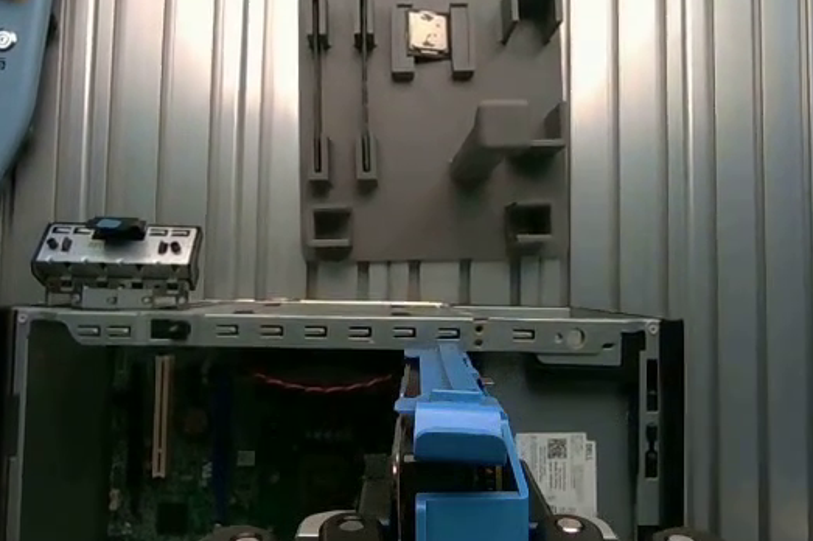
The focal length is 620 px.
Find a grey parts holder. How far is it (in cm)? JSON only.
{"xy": [432, 108], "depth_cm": 48.2}
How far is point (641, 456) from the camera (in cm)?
31.0
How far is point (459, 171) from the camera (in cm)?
46.1
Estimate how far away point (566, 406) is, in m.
0.320
